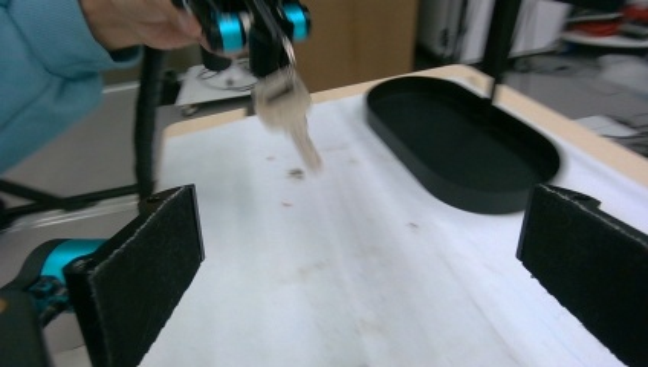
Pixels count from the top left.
[request] Which is further into the scene, the black tray @ (x=466, y=146) or the spot at pixel (x=58, y=23)?
[reply] That's the black tray @ (x=466, y=146).
[request] Based on this photo, what's the distance between the black tray @ (x=466, y=146) and the spot at pixel (x=398, y=144)?
[reply] Roughly 9.8cm in a straight line.
[request] How far from the camera would you say the spot at pixel (x=572, y=326) is?
[reply] 23.9cm.
[request] Can you tell if the spot at pixel (x=413, y=132) is more than 19cm away from the camera?
[reply] yes
[request] Based on this photo, what's the distance between the spot at pixel (x=413, y=132) and the spot at pixel (x=638, y=176)?
[reply] Estimated: 25.7cm.
[request] which one is more distant the spot at pixel (x=638, y=176) or the spot at pixel (x=216, y=94)
[reply] The spot at pixel (x=216, y=94).
